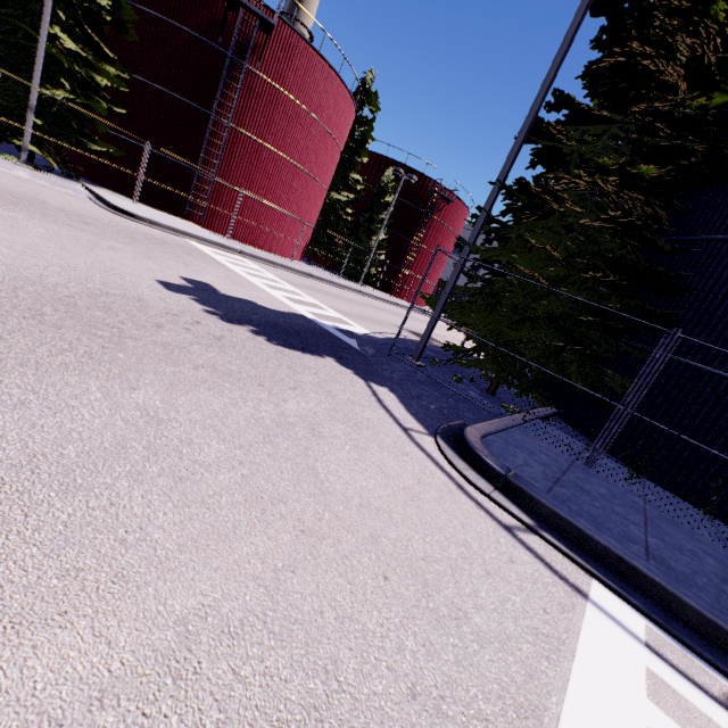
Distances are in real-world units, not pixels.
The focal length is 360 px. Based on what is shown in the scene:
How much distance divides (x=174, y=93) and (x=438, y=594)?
2607 centimetres

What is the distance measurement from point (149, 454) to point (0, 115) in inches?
861

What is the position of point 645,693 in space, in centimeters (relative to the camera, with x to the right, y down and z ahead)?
(220, 258, 285)

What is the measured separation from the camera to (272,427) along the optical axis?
14.0 feet

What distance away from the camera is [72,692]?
5.11 ft

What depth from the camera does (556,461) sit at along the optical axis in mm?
6746

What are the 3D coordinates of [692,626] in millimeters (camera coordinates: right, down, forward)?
(3478, 2779, 3857)

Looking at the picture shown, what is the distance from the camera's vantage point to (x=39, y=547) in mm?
2031

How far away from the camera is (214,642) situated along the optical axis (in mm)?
1955

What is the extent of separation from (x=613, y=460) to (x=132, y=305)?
11.4 meters

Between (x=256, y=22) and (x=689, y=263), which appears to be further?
(x=256, y=22)

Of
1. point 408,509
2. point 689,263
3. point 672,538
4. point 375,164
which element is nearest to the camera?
point 408,509

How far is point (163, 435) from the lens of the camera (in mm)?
3336

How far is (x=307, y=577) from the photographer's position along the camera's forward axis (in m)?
2.57

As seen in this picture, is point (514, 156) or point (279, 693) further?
point (514, 156)

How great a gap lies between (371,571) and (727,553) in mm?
6708

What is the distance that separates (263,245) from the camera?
25.4 m

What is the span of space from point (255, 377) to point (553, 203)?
7.67 m

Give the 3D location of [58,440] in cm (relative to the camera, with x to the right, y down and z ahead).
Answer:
(-233, 59, 278)

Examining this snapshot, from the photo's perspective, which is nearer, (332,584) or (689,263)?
(332,584)

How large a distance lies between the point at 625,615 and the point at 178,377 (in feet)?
18.0

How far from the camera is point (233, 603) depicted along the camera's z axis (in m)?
2.19

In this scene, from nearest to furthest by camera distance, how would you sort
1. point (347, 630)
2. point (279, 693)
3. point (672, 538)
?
point (279, 693) < point (347, 630) < point (672, 538)
